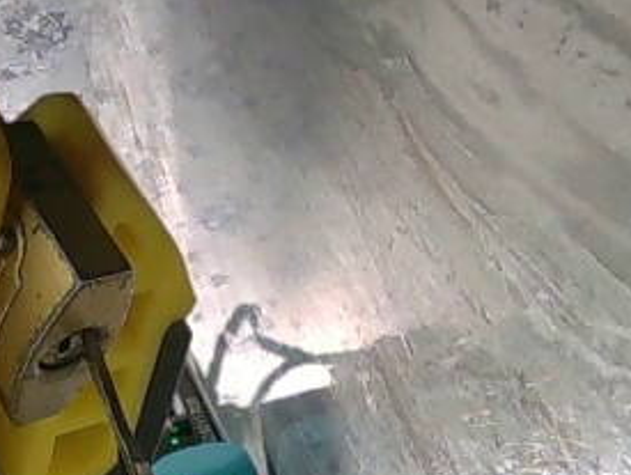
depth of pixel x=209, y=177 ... 0.306 meters
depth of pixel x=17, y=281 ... 0.100 meters
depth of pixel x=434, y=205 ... 0.147 meters
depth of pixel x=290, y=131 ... 0.210 meters
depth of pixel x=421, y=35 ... 0.138 meters
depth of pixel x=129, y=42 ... 0.422 meters
